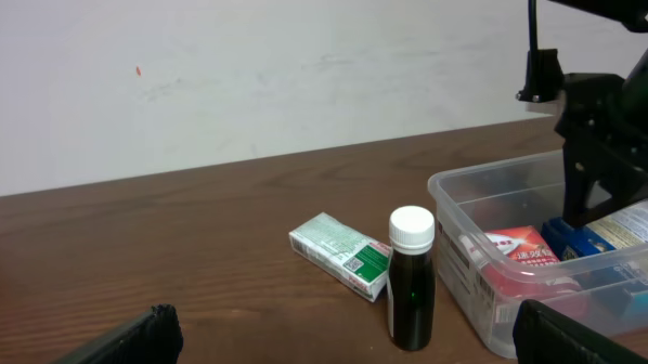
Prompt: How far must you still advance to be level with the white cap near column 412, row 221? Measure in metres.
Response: 0.128

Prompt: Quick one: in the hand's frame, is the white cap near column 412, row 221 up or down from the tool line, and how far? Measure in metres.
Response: 0.044 down

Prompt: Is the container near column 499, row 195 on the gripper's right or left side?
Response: right

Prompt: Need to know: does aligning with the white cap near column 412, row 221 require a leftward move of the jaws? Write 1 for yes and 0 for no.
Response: 0

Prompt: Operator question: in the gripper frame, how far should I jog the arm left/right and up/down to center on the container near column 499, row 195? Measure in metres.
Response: 0.151 right, 0.074 down

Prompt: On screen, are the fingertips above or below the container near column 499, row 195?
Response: below

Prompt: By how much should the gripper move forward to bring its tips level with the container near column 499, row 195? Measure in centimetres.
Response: 22.7

